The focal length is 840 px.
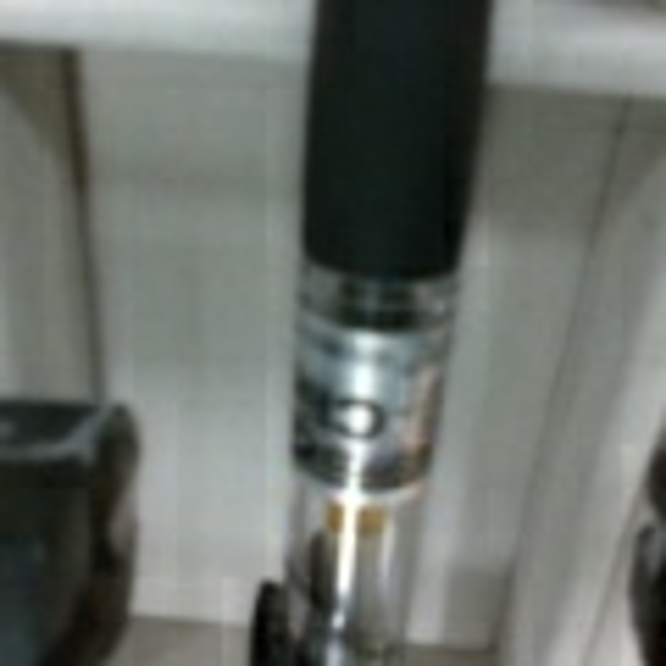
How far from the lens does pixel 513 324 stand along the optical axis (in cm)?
8.9

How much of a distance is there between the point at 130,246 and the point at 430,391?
39mm

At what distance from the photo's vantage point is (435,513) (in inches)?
4.04

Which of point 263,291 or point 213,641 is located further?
point 213,641

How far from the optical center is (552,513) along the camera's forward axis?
0.090 metres

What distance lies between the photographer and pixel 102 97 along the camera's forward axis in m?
0.078

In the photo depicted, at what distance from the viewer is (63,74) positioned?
0.075m

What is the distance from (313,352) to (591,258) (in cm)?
3.4

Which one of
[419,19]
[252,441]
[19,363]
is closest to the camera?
[419,19]

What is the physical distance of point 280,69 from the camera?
0.076 meters

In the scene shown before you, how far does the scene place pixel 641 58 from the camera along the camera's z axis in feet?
0.197

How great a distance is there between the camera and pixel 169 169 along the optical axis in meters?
0.081

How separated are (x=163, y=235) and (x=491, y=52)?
41 millimetres

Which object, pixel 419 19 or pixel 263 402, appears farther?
pixel 263 402

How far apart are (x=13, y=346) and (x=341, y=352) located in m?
0.031

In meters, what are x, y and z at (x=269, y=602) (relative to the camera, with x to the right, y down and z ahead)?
(-0.009, 0.023, 0.080)

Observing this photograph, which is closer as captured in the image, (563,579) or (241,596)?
(563,579)

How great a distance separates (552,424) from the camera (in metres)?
0.092

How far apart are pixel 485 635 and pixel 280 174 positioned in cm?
6.7

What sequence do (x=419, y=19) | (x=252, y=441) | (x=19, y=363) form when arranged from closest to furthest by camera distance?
(x=419, y=19), (x=19, y=363), (x=252, y=441)

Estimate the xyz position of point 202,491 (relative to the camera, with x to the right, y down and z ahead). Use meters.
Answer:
(-0.019, 0.016, 0.102)

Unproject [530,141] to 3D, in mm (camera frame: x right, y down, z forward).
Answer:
(16, -20, 79)

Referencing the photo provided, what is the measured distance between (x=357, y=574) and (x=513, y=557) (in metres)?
0.039
